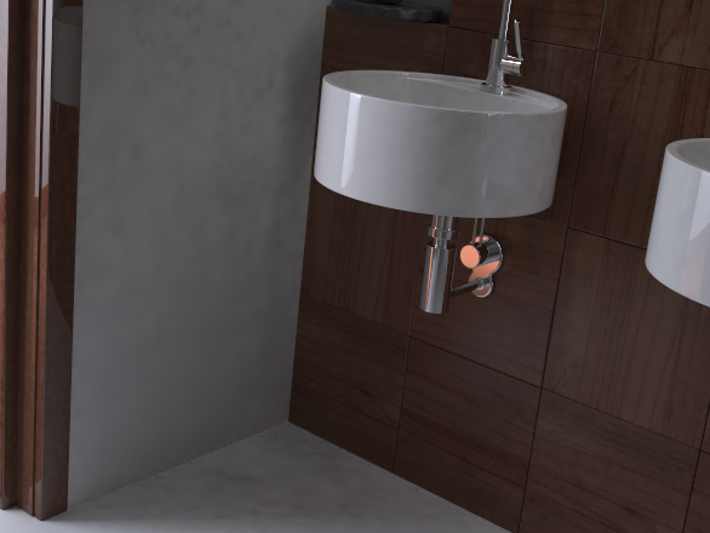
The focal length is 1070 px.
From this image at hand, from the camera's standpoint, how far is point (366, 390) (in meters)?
2.33

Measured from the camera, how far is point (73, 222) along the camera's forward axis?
6.16 feet

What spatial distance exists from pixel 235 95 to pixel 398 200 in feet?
1.86

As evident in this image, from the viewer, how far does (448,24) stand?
6.80ft

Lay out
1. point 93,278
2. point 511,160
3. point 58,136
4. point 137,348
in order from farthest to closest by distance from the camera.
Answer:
point 137,348 → point 93,278 → point 58,136 → point 511,160

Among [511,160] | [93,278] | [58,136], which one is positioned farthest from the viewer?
[93,278]

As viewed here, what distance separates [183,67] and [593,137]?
75 cm

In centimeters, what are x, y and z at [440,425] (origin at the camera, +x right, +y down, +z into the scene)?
(18, 33, 221)

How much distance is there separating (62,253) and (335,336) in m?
0.70

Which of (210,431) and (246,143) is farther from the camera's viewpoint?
(210,431)

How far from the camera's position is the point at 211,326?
2.22 meters

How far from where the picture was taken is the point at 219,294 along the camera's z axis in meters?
2.22

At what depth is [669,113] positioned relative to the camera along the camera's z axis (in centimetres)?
178

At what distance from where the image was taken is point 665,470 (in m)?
1.90

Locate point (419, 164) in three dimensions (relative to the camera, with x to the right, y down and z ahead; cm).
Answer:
(10, -16, 165)

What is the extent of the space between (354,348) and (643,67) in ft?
2.91

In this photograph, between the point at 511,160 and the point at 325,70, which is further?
the point at 325,70

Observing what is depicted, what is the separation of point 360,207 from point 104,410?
659 millimetres

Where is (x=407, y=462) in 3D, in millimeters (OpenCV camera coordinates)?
(111, 414, 2288)

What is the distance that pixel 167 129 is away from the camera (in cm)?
198

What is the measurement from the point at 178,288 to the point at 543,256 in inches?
28.0

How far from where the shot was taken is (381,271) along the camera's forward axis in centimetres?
225
